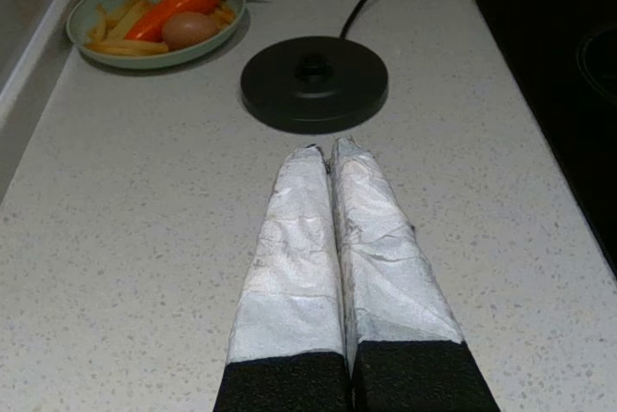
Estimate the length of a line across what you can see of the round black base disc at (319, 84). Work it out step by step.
Real size ≈ 13.4 cm
Edge pixels: (241, 84), (387, 84)
Size in pixels = 387 - 241 = 146 px
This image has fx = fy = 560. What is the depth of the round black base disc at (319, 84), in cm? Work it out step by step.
Distance = focal length · real size / size in pixels = 560 · 13.4 / 146 = 51.4 cm
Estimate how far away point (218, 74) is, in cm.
55.7
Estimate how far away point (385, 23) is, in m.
0.599
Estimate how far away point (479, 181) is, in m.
0.430
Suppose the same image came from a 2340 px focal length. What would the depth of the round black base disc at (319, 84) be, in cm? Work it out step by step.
Distance = focal length · real size / size in pixels = 2340 · 13.4 / 146 = 214.8 cm
